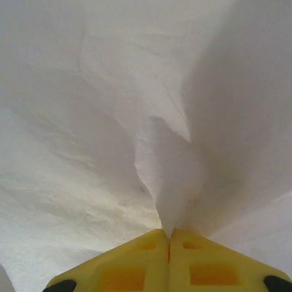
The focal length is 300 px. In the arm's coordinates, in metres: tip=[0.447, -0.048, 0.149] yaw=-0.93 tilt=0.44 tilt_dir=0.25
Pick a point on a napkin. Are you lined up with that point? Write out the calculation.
Napkin: pixel (149, 102)
Spot straight below the gripper: (145, 189)
Error right in the image ≈ 0.002 m
Error up in the image ≈ 0.048 m
Image right, in the arm's axes = (cos(yaw), sin(yaw)) = (cos(-0.93), sin(-0.93)) = (0.598, -0.802)
Image up, in the arm's axes = (-sin(yaw), cos(yaw)) = (0.802, 0.598)
Move = error right × image right + error up × image up = 0.002 × (0.598, -0.802) + 0.048 × (0.802, 0.598) = (0.040, 0.027) m
Goal = tip + move = (0.447, -0.048) + (0.040, 0.027) = (0.487, -0.021) m
Length of the move = √(0.040² + 0.027²) = 0.048 m
Lined up (within 0.02 m)? 0.048 ≥ 0.02, so no
